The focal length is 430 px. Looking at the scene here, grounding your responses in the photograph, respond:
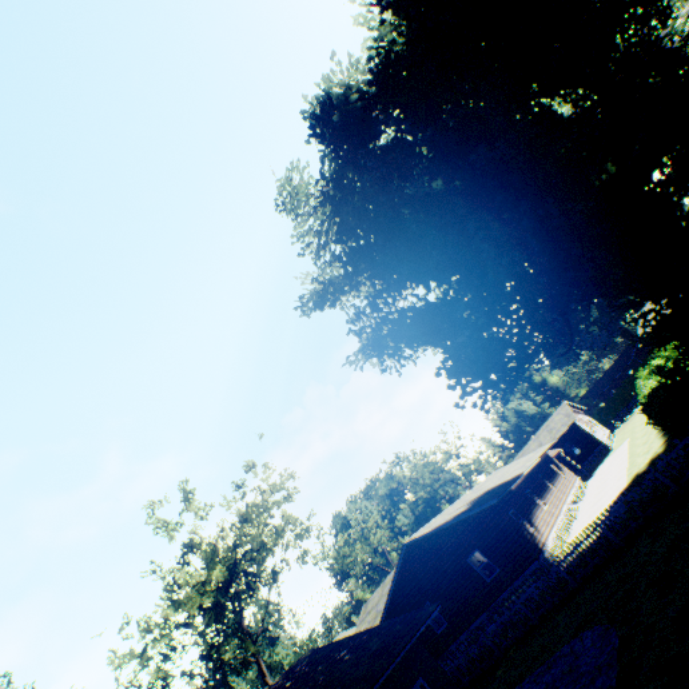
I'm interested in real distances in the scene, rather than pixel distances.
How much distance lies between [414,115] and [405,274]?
27.7 ft

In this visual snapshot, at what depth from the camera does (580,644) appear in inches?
502

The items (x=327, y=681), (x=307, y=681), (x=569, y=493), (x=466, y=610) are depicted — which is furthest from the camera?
(x=569, y=493)

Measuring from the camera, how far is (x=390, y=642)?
41.2 feet

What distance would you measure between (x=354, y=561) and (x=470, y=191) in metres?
70.0

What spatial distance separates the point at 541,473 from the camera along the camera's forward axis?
3525 centimetres

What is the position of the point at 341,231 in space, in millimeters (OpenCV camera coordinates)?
(-266, -6762, 26186)

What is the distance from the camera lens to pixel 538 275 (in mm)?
24863

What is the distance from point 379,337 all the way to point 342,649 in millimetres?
18869

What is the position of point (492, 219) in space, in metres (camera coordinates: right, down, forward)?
(8.32, -7.05, 25.12)

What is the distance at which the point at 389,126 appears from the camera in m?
22.5

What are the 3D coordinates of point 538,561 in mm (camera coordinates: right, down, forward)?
(10326, 11609, 22713)

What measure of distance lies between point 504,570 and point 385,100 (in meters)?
24.6

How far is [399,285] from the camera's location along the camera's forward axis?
1140 inches

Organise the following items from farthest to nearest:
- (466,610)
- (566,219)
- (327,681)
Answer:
(466,610)
(566,219)
(327,681)

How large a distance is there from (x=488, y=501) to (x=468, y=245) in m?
14.8

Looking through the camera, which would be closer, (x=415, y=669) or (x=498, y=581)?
(x=415, y=669)

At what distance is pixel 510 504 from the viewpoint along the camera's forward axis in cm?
2695

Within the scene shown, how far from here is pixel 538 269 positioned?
2393cm

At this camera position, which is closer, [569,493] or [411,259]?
[411,259]

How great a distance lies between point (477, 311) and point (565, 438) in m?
31.0

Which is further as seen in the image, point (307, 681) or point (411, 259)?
point (411, 259)

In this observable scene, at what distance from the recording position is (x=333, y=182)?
26.8 m
